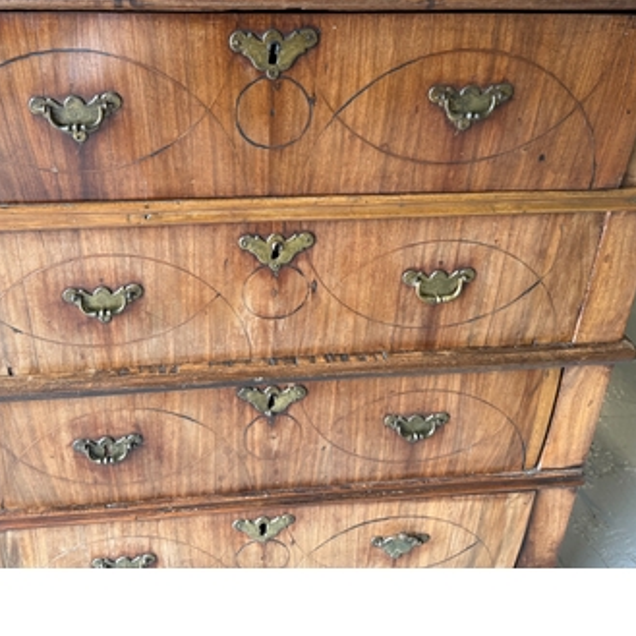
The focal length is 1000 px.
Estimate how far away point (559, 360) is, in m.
1.053
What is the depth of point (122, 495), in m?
1.107
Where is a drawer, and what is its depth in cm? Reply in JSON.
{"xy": [246, 101], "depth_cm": 91.0}
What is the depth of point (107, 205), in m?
0.937
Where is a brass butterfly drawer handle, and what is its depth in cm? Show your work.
Pixel: (76, 113)
Opposite edges: (29, 111), (118, 109)
Span in the image = √((118 − 29)² + (111 − 109)²) = 89 px
Physical span ≈ 8.0 cm
Distance = focal length × physical span ÷ span in the image = 1000 × 8.0 ÷ 89 = 89.9 cm
